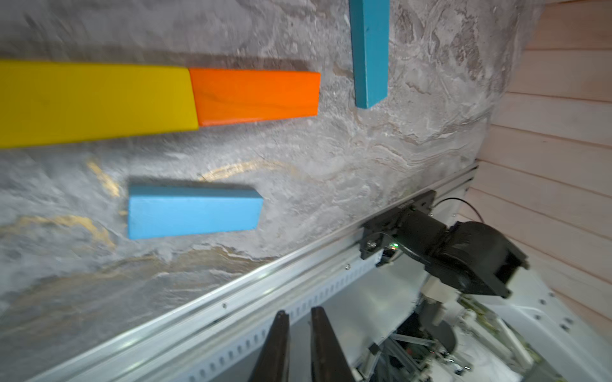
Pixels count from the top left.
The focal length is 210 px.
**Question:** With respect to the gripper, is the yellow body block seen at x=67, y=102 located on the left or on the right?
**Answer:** Left.

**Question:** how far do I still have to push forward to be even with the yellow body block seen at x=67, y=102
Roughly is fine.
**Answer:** 4 centimeters.

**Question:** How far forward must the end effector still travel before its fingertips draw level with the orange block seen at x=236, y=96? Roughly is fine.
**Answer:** 8 centimeters.

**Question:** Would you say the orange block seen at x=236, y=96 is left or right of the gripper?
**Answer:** Left.

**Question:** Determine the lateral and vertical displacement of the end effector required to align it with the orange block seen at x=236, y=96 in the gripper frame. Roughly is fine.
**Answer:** Left: 4 centimeters and up: 8 centimeters.

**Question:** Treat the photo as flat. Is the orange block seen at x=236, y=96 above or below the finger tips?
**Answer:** Above.

